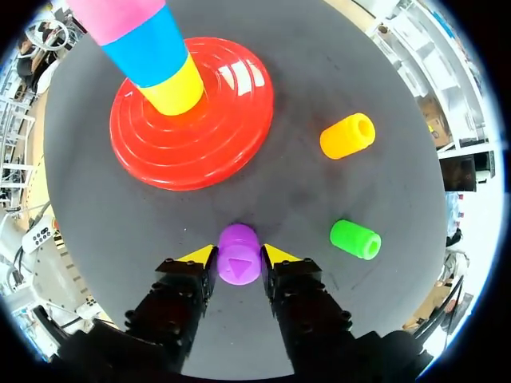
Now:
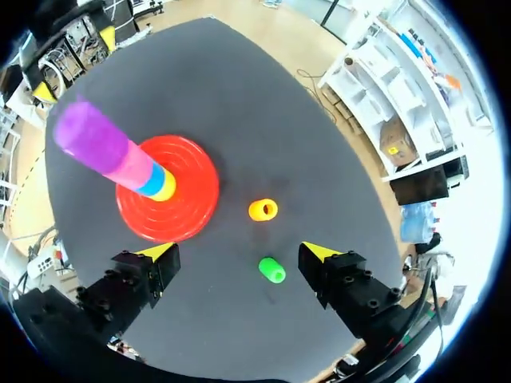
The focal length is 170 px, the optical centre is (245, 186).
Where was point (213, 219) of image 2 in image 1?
[265, 150]
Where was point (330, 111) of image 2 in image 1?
hidden
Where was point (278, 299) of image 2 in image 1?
[343, 284]
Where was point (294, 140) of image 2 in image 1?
[361, 68]
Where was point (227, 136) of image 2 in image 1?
[280, 46]
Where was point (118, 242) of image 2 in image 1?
[109, 195]
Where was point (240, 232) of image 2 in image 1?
[308, 174]
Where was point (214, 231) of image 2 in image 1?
[265, 170]
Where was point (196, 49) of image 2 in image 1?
out of view
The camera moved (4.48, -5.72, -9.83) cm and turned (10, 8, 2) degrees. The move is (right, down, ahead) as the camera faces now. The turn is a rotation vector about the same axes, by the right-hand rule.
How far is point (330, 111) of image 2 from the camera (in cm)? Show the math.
Match in image 1: hidden, so can't triangulate
Depth by eye ≈ 122.0 cm
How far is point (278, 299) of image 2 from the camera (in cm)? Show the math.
Match in image 1: (343, 284)
Lens distortion: too large to triangulate
Depth by eye ≈ 24.3 cm
